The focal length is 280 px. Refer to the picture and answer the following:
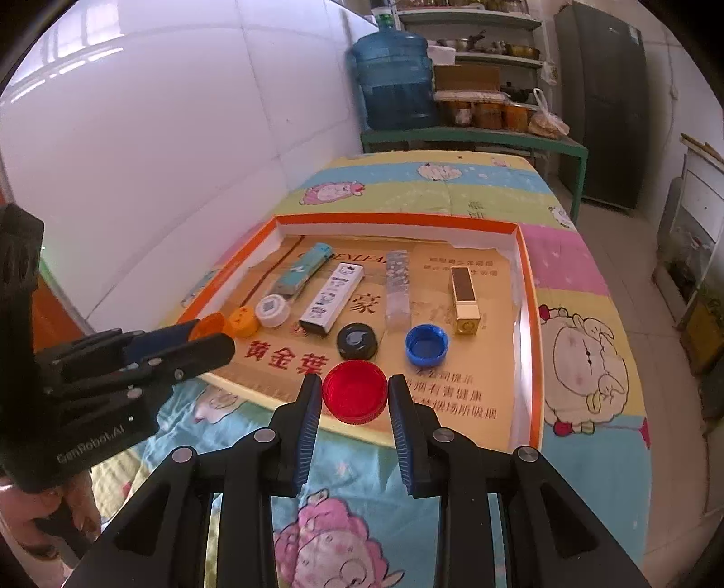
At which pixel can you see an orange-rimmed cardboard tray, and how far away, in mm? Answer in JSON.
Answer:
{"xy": [525, 290], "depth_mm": 197}

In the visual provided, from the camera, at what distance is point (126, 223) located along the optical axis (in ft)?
0.76

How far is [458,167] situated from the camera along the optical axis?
0.48 meters

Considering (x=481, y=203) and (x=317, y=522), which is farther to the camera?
(x=481, y=203)

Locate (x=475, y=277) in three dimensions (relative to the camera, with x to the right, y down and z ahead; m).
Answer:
(0.110, -0.030, 0.242)

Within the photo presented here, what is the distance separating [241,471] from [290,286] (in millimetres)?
207

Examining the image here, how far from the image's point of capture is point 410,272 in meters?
0.26

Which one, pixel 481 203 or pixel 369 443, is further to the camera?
pixel 481 203

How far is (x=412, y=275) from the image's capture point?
0.26 metres

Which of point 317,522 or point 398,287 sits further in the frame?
point 398,287

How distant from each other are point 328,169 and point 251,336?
50.2cm

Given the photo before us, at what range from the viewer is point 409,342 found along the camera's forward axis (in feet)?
0.64

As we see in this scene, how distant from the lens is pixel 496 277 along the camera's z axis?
0.773ft

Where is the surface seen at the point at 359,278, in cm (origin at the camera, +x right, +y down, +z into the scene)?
(0.3, -2.8, 25.6)

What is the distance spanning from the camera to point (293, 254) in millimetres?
326

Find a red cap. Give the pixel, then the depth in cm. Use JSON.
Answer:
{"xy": [355, 391], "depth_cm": 12.7}

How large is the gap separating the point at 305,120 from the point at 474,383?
2.110 ft

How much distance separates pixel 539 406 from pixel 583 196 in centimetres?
204.4

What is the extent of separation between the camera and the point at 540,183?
0.40 meters
